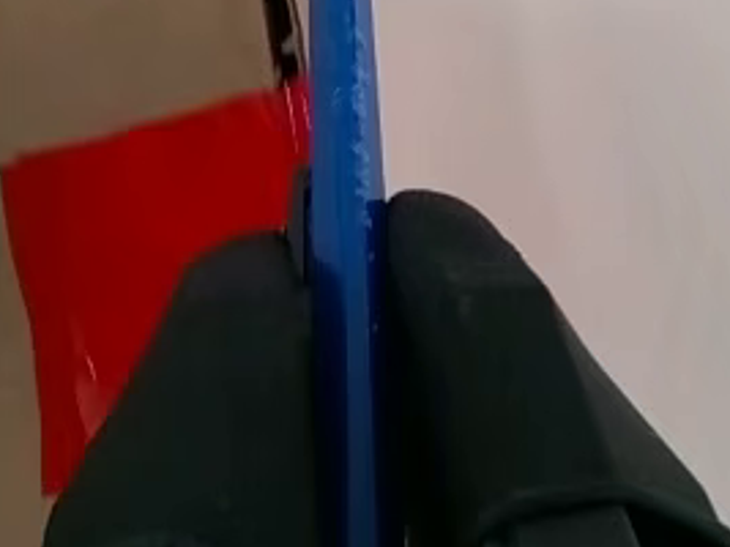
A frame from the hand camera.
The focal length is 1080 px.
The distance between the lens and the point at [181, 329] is 7.4 cm.
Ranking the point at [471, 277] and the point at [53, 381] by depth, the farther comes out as the point at [53, 381].
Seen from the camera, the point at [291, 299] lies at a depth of 7.5 cm.
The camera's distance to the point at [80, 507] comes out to 6.2 cm.
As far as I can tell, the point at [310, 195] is 8.7 cm from the camera.
